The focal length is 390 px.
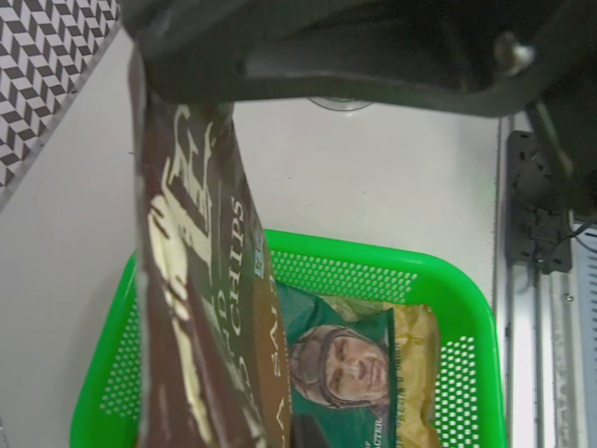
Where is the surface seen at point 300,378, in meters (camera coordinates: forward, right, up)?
(0.364, -0.002, -0.131)

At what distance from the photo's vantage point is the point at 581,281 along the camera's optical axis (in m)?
0.526

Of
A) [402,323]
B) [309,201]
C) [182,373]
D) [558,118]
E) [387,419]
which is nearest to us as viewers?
[182,373]

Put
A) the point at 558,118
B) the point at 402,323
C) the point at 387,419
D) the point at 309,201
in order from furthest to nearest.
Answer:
the point at 309,201 > the point at 402,323 > the point at 387,419 > the point at 558,118

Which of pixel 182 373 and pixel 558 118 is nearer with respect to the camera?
pixel 182 373

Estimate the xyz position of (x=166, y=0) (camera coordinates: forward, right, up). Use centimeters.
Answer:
(5.7, -2.1, 3.3)

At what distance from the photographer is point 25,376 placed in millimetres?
420

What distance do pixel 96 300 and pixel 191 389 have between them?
0.477m

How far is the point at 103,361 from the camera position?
1.158 ft

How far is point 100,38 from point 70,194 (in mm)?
329

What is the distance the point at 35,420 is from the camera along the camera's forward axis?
0.400 m

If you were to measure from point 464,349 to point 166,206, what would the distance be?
390mm

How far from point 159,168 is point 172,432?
1.58 inches

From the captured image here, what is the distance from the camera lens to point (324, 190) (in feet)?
1.840

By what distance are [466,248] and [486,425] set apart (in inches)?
8.84

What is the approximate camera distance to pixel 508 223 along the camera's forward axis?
21.34 inches

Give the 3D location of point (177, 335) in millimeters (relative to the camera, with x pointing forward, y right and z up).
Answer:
(63, -21, -18)

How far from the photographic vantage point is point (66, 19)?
587 millimetres

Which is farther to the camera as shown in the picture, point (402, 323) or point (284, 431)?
point (402, 323)

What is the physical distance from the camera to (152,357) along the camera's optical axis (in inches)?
2.37

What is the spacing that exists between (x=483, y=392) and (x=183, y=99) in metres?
0.384

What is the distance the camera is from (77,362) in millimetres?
433

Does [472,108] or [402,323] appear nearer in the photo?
[472,108]
